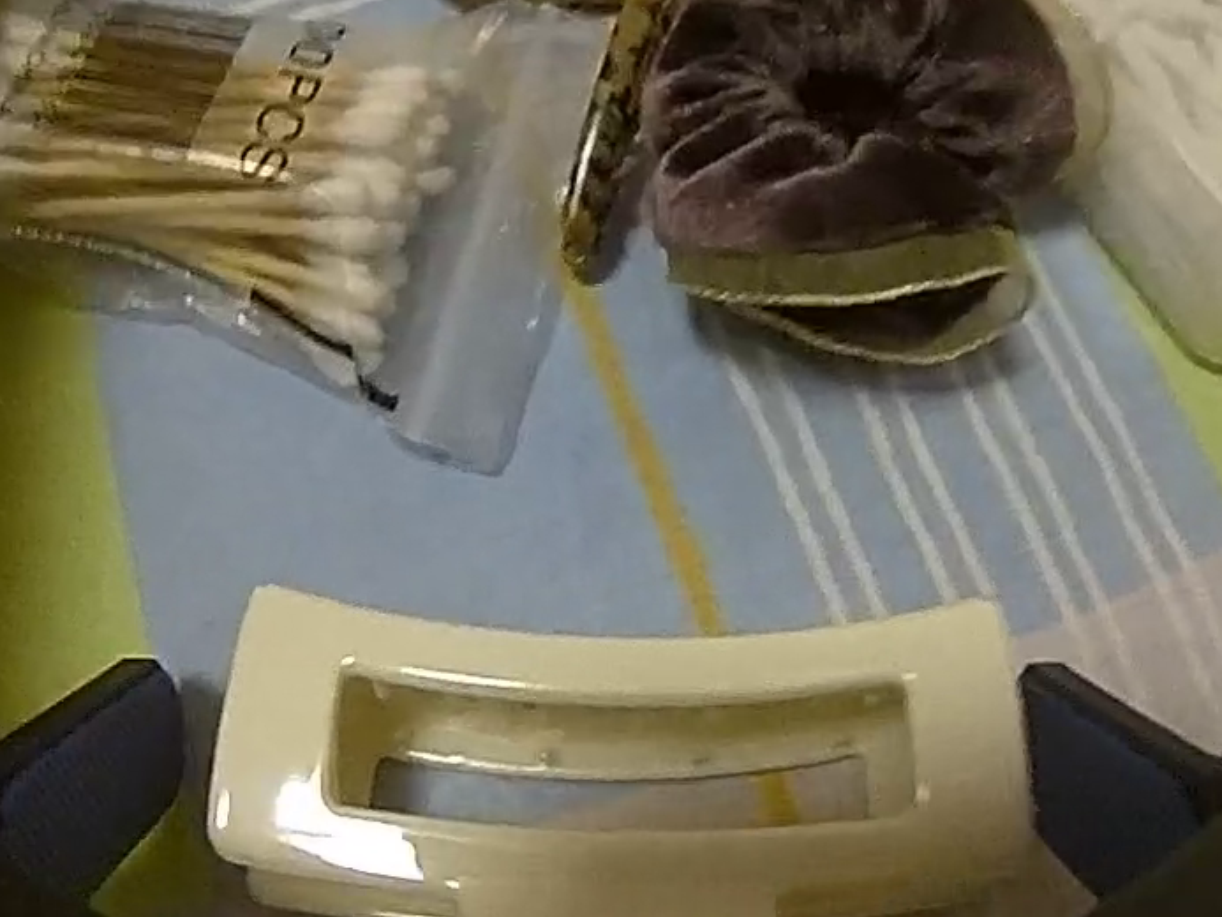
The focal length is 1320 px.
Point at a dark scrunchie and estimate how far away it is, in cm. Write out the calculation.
Position in the image: (831, 103)
Edges: (646, 111), (1068, 76)
Size in the image = √((1068 − 646)² + (111 − 76)²) = 423 px
Real size ≈ 5.6 cm
Distance from the camera = focal length × real size / size in the image = 1320 × 5.6 / 423 = 17.5 cm
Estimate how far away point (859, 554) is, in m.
0.167
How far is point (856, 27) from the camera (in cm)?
16.6
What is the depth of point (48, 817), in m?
0.102
